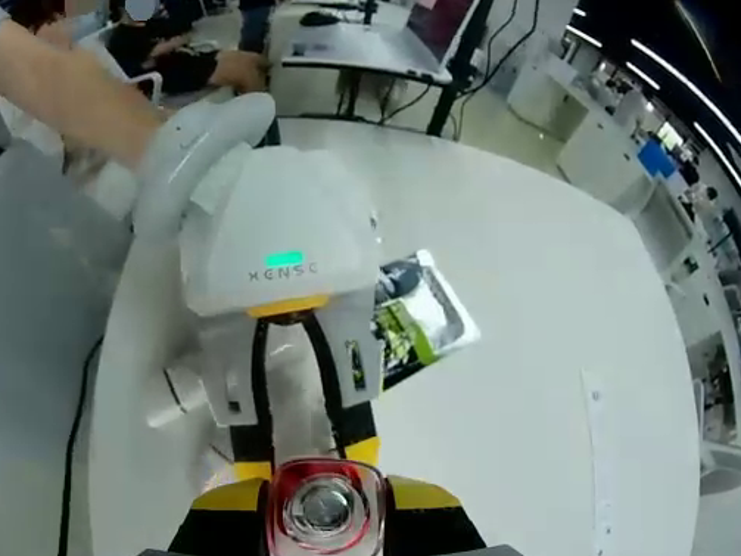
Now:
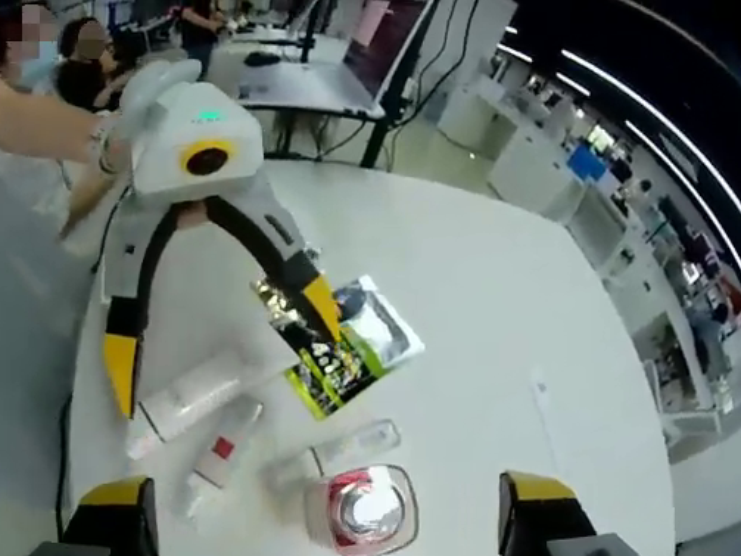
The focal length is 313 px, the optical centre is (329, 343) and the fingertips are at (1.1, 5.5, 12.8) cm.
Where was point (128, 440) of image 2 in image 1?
[151, 408]
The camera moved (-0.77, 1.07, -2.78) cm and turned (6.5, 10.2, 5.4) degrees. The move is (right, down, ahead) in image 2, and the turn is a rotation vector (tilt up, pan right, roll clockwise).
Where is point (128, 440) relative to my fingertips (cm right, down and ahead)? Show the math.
Same point in image 1: (151, 408)
Lens distortion: too large to triangulate
Estimated depth ~ 21.4 cm
Right of the camera ~ -16.8 cm
Down from the camera ~ 8.1 cm
From the fingertips = (right, down, depth) - fingertips = (-16.8, 8.1, 21.4) - (1.1, 5.5, 12.8) = (-17.9, 2.6, 8.6) cm
Is that point where the fingertips would close? no
